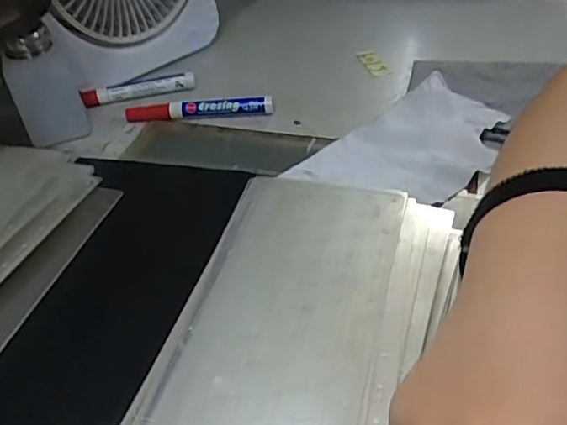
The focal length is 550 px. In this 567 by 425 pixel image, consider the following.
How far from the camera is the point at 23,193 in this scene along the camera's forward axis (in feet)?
1.27

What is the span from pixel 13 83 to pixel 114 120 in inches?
3.72

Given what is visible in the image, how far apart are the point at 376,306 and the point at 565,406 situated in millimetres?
160

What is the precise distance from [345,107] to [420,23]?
0.971ft

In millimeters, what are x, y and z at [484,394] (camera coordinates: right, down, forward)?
(60, 54, 164)

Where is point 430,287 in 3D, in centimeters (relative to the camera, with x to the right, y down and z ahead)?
(8.4, 4.3, 31.3)

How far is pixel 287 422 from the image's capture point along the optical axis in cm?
26.0

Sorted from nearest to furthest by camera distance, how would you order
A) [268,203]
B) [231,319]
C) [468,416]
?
[468,416], [231,319], [268,203]

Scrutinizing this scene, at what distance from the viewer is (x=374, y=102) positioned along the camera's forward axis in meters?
0.56

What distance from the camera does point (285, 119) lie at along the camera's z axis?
1.743 feet

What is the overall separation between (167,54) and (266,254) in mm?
349

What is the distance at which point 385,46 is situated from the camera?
0.84 metres

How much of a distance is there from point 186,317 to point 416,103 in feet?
0.96

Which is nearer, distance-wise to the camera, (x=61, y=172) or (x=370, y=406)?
(x=370, y=406)

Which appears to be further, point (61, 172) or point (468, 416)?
point (61, 172)

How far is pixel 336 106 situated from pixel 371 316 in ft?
1.04

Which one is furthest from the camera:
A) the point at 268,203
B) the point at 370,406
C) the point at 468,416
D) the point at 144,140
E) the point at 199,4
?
the point at 199,4

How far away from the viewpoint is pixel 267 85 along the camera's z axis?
1.895 feet

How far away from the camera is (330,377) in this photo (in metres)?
0.28

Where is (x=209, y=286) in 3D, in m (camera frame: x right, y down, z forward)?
(-0.045, 0.045, 0.335)

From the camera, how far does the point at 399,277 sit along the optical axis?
320 mm

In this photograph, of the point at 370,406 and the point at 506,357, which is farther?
the point at 370,406

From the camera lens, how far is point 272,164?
469 mm
